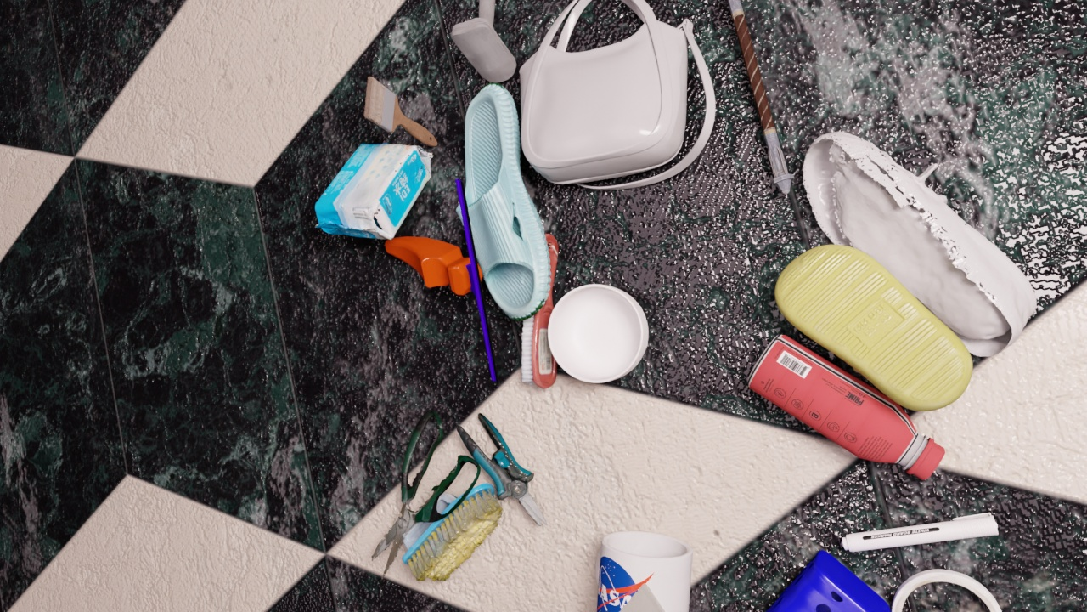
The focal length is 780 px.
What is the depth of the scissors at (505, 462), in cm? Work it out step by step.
Edges: (478, 416), (541, 514)
Physical size across the view ≈ 13.3 cm
Apparent size = √((541 - 478)² + (514 - 416)²) = 117 px
Depth = focal length × physical size / apparent size = 780 × 13.3 / 117 = 88.7 cm
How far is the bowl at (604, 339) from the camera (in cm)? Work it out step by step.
Edges: (547, 331), (649, 331)
Physical size across the view ≈ 10.8 cm
Apparent size = 649 - 547 = 102 px
Depth = focal length × physical size / apparent size = 780 × 10.8 / 102 = 82.6 cm
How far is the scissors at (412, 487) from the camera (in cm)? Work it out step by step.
Edges: (435, 411), (383, 574)
Physical size across the view ≈ 20.0 cm
Apparent size = √((435 - 383)² + (574 - 411)²) = 171 px
Depth = focal length × physical size / apparent size = 780 × 20.0 / 171 = 91.2 cm
